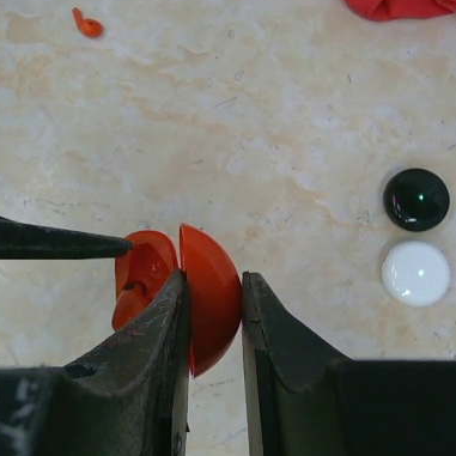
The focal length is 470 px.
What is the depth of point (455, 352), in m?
0.350
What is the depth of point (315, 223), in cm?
36.6
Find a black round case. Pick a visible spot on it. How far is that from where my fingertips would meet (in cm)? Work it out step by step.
Where the fingertips would meet: pixel (222, 279), depth ~ 14.9 cm
Black round case: pixel (417, 199), depth ~ 34.9 cm
Forward = object depth - fingertip depth = 34.9 - 14.9 = 20.0 cm
Right of the fingertips ~ 14.0 cm
Down from the fingertips ~ -3.2 cm
Distance = sqrt(forward**2 + right**2 + down**2) = sqrt(20.0**2 + 14.0**2 + (-3.2)**2) = 24.6 cm
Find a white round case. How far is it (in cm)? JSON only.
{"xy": [415, 273], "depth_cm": 34.2}
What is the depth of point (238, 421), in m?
0.341
